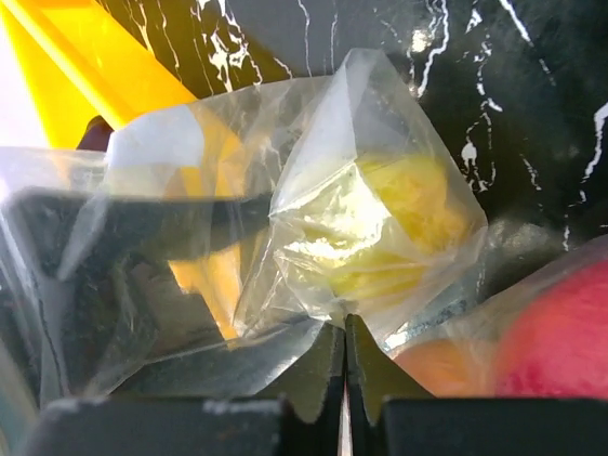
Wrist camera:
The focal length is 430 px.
Side of the red apple @ (607, 335) with respect to the end effector: left or right? Tell me briefly.
Answer:
Right, I think.
